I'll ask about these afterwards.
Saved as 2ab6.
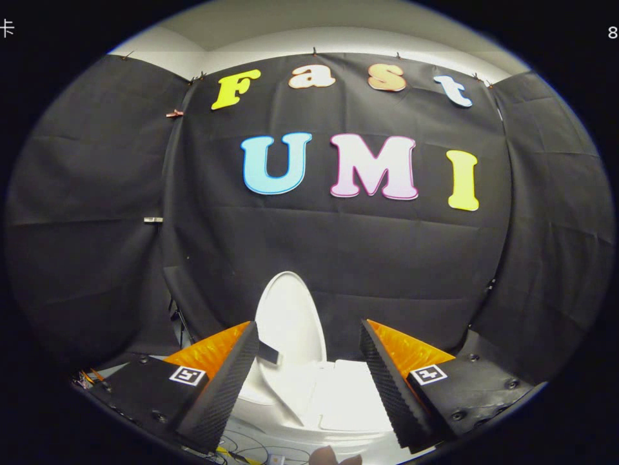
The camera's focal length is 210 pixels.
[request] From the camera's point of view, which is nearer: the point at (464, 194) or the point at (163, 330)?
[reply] point at (464, 194)
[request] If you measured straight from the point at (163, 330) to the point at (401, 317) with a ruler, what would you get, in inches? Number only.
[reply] 57.3
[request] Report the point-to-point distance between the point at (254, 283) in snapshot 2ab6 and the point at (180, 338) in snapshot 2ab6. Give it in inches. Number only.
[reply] 34.5
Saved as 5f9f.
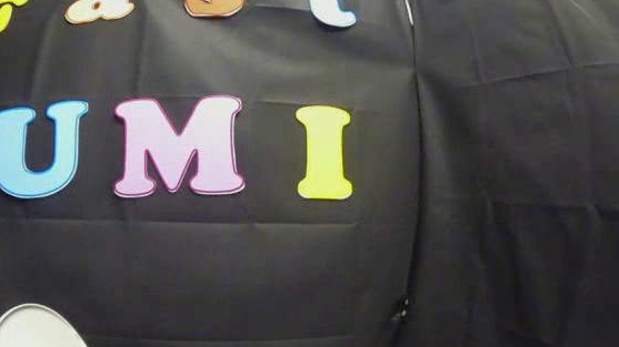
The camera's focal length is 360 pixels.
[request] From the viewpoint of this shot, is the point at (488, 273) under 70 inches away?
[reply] yes
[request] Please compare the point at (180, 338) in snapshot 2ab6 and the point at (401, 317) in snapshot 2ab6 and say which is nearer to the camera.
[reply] point at (401, 317) in snapshot 2ab6
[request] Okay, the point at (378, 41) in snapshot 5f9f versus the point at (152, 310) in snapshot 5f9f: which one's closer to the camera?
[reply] point at (152, 310) in snapshot 5f9f
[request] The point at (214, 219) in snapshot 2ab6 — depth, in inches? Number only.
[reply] 39.6
